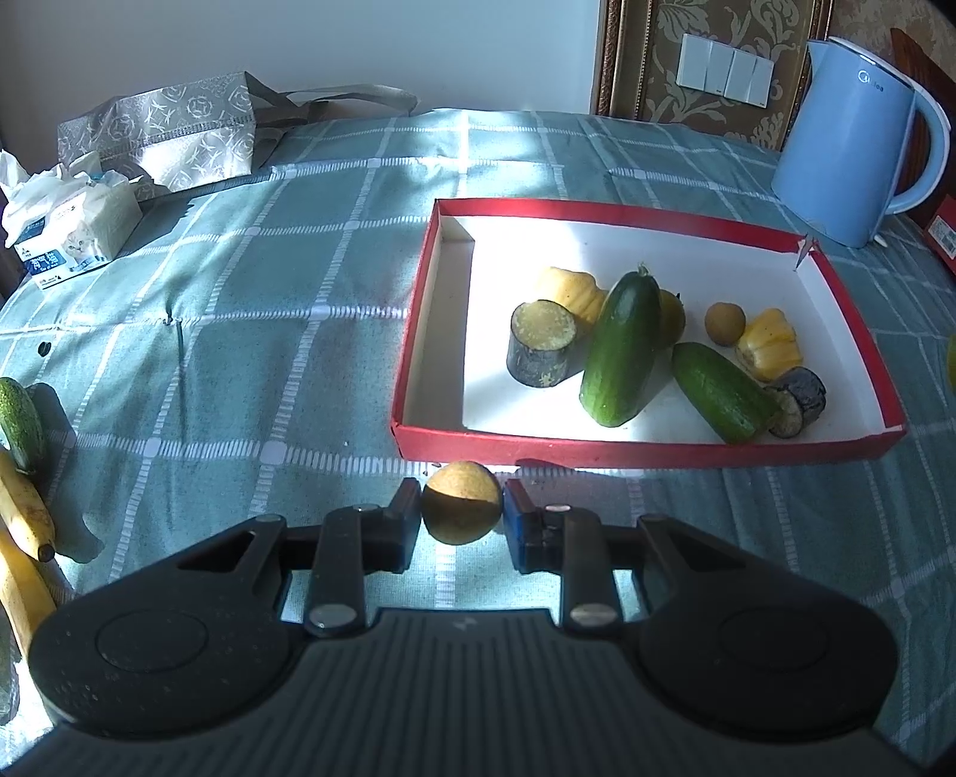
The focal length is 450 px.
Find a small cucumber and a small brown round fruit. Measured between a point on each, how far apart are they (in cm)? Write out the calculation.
Small cucumber: at (732, 403), depth ≈ 19.5 cm
Small brown round fruit: at (463, 495), depth ≈ 14.2 cm
Difference across the image ≈ 13.8 cm
Depth difference = 19.5 − 14.2 = 5.3 cm
Distance = √(difference across the image² + depth difference²) = √(13.8² + 5.3²) = 14.8 cm
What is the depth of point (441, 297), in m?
0.28
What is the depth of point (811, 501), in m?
0.19
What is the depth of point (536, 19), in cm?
46.8
